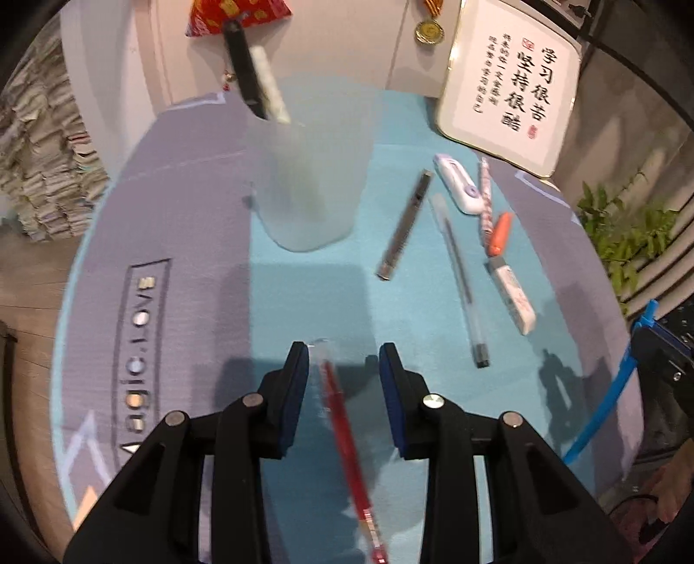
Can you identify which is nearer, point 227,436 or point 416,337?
point 227,436

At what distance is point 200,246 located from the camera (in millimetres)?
169

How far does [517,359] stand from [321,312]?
14.3cm

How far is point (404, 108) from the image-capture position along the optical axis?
1.013 ft

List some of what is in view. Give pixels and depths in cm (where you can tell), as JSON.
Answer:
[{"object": "eraser", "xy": [514, 300], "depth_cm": 17.0}, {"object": "red pen", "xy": [343, 417], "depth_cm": 13.0}, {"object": "frosted cup", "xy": [308, 174], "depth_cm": 12.0}, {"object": "patterned pen", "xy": [486, 195], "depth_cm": 22.6}, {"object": "utility knife", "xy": [404, 226], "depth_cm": 19.6}, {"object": "clear pen", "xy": [460, 278]}]

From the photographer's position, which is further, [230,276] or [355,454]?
[230,276]

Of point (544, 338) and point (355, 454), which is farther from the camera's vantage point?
point (544, 338)

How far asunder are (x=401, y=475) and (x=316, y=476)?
0.05 m

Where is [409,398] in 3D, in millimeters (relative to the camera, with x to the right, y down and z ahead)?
(20, 38, 81)

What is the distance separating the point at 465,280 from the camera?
18.1cm

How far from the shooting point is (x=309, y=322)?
15.4cm

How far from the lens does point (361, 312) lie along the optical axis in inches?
6.38

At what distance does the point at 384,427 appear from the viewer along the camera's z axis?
0.426 feet

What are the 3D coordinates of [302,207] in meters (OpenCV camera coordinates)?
(-0.026, -0.042, 0.141)

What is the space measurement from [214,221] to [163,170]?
0.357 ft

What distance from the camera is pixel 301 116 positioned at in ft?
0.44

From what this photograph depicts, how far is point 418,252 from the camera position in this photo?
190 mm

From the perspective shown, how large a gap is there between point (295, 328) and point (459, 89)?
0.32m
